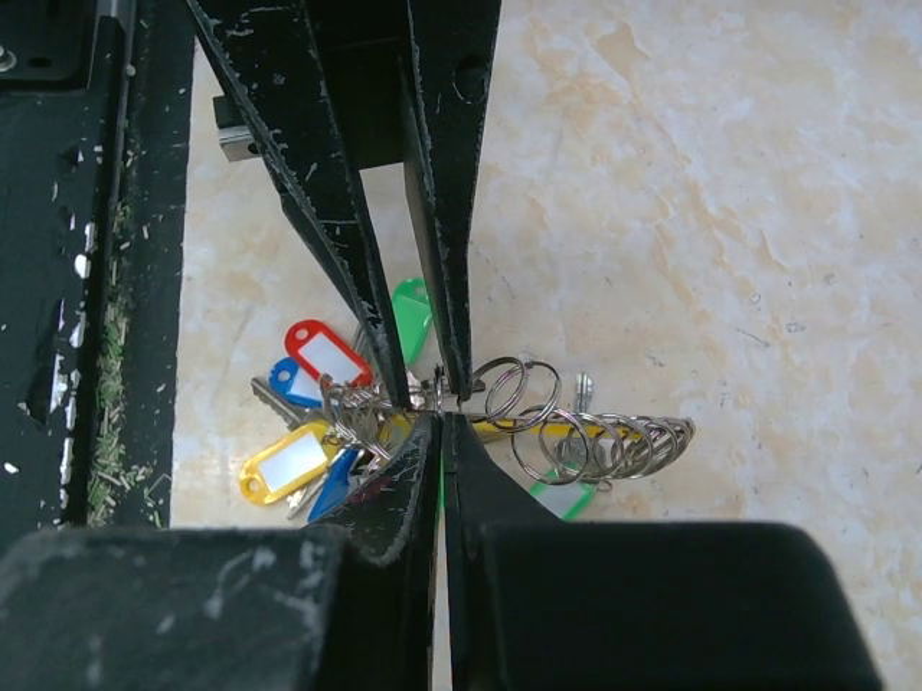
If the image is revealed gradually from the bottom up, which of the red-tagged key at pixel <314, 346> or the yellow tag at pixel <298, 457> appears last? the red-tagged key
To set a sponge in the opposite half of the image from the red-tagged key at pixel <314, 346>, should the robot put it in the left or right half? right
